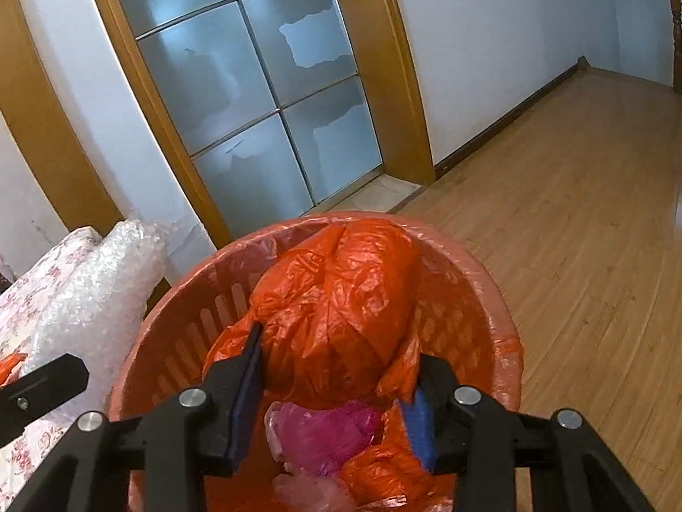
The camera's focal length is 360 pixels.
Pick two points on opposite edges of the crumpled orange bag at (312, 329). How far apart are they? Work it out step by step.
Real size ≈ 5.7 cm
Edge pixels: (308, 407), (317, 232)
Apparent size = √((317 - 308)² + (407 - 232)²) = 175 px
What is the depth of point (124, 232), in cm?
14.7
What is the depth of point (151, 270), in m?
0.144
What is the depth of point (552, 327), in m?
0.892
